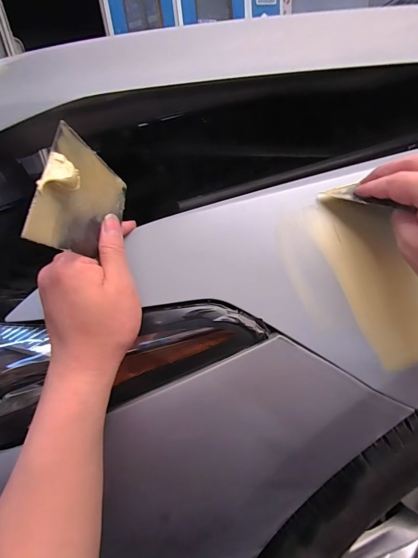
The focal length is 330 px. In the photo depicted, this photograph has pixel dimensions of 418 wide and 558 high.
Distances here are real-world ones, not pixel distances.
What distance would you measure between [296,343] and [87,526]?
0.203 meters

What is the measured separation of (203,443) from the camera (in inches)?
11.78

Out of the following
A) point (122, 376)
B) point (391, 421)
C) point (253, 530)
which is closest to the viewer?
point (122, 376)

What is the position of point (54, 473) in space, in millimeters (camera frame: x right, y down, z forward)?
(-100, 125, 213)

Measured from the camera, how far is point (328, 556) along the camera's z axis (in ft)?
1.404

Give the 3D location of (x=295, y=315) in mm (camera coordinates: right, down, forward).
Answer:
(75, 32, 285)

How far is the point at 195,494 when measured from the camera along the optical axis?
312 millimetres

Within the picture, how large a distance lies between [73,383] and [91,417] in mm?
28

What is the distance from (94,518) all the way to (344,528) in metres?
0.331

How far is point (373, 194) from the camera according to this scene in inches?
10.07

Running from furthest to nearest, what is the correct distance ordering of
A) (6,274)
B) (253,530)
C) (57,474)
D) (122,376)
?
(6,274) > (253,530) > (122,376) > (57,474)

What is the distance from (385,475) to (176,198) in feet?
1.556

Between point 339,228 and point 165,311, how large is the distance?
171 mm

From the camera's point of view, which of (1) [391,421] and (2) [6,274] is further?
(2) [6,274]

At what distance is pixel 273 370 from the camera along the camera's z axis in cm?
28.4

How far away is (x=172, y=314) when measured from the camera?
287 millimetres

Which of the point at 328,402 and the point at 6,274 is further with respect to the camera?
the point at 6,274

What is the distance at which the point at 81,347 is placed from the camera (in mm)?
227

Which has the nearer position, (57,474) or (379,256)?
(57,474)

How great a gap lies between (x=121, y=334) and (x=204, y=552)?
0.275m

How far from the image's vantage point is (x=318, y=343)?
283 mm

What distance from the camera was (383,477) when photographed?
0.378 m

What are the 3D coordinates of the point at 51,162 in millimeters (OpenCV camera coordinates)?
(-87, -65, 183)
